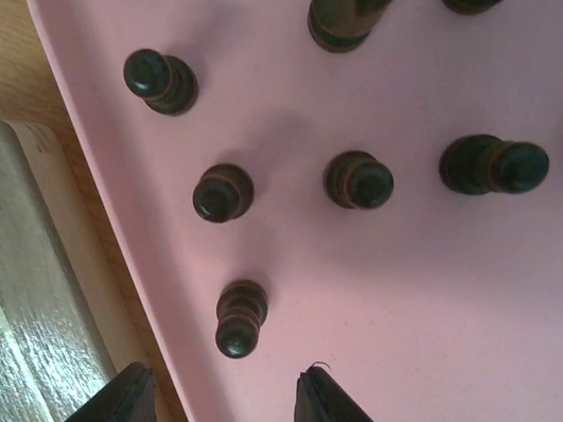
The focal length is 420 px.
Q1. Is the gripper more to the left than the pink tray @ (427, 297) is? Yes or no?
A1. Yes.

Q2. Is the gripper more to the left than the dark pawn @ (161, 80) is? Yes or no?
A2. No.

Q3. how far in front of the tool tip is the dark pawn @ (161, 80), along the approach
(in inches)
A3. 1.1 inches.

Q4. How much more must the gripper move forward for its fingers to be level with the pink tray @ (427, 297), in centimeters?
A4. 3.2 centimeters.

